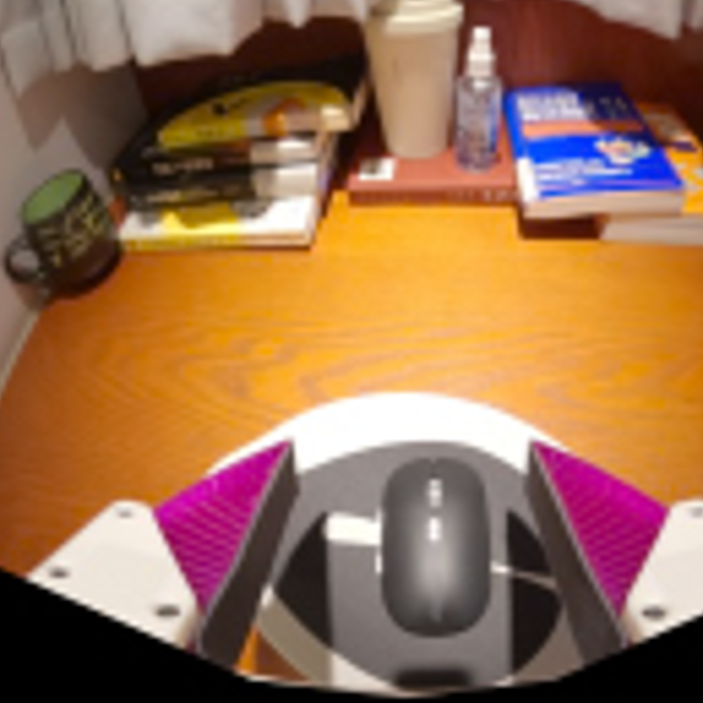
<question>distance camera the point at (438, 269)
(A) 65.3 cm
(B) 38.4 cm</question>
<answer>B</answer>
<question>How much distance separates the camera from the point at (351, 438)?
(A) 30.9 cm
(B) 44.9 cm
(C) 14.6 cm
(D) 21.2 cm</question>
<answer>A</answer>
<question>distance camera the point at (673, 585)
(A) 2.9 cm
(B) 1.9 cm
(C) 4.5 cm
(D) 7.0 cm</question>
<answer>D</answer>
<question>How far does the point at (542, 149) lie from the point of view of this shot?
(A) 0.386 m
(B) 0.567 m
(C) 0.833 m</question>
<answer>A</answer>
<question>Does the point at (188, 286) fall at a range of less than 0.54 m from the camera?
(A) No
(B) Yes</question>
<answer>B</answer>
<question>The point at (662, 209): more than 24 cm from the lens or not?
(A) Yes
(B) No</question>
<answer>A</answer>
